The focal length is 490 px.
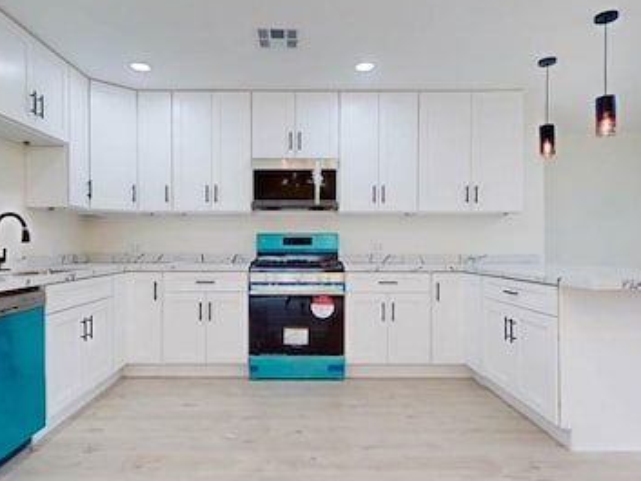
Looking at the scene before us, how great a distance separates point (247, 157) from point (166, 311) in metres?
1.45

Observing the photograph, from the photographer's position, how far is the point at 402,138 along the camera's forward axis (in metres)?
4.20

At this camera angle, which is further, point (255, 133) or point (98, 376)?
point (255, 133)

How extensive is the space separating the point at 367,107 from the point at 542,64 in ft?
4.44

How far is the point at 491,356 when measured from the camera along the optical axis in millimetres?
3414

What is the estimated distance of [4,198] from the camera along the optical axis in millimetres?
3274

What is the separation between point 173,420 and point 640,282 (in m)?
2.59

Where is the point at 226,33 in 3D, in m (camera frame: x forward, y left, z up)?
(3.01, 0.59, 1.28)

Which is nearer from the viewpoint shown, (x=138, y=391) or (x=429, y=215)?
(x=138, y=391)

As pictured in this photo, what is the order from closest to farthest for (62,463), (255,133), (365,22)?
(62,463)
(365,22)
(255,133)

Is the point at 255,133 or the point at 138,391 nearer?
the point at 138,391

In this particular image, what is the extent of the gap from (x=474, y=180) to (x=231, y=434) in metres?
2.84

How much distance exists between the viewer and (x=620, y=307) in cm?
255

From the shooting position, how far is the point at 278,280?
3844 millimetres

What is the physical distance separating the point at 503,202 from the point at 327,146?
1.58 m

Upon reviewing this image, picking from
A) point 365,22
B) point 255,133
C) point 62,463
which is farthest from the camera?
point 255,133

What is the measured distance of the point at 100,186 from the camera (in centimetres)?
386

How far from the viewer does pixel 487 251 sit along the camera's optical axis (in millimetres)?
4486

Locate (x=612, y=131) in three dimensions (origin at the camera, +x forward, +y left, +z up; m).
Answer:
(2.79, -1.65, 0.61)

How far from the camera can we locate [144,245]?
4.44 metres

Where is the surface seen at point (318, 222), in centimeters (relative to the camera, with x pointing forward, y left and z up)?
(447, 2, 17)

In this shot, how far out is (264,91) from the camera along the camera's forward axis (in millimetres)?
4153

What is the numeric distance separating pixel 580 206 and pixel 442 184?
2.70 m
